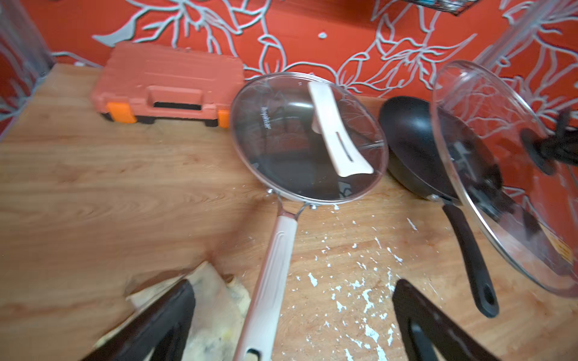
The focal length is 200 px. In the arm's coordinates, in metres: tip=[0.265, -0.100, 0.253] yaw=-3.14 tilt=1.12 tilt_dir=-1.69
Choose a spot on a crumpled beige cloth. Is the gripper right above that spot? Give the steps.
Crumpled beige cloth: at (215, 300)
Spot straight below the gripper: (261, 311)
Gap right in the picture ≈ -0.052 m
Gap up in the picture ≈ 0.019 m
Picture right, in the arm's axes = (cos(yaw), sin(yaw)) = (cos(-3.14), sin(-3.14)) = (-1.000, -0.002)
Picture up, in the arm's axes = (-sin(yaw), cos(yaw)) = (0.002, -1.000)
Move = gap right · picture right + gap up · picture up = -0.052 · (-1.000, -0.002) + 0.019 · (0.002, -1.000) = (0.052, -0.019) m
New position = tip + move = (0.265, -0.100) + (0.052, -0.019) = (0.317, -0.119) m
Length of the move = √(0.052² + (-0.019)²) = 0.055 m
Lined up (within 0.02 m)? 0.055 ≥ 0.02, so no
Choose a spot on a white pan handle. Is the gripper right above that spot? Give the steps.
White pan handle: at (275, 259)
Spot straight below the gripper: (261, 311)
Gap right in the picture ≈ 0.012 m
Gap up in the picture ≈ 0.048 m
Picture right, in the arm's axes = (cos(yaw), sin(yaw)) = (cos(-3.14), sin(-3.14)) = (-1.000, -0.002)
Picture up, in the arm's axes = (-sin(yaw), cos(yaw)) = (0.002, -1.000)
Move = gap right · picture right + gap up · picture up = 0.012 · (-1.000, -0.002) + 0.048 · (0.002, -1.000) = (-0.012, -0.048) m
New position = tip + move = (0.265, -0.100) + (-0.012, -0.048) = (0.253, -0.148) m
Length of the move = √((-0.012)² + (-0.048)²) = 0.049 m
Lined up (within 0.02 m)? 0.049 ≥ 0.02, so no
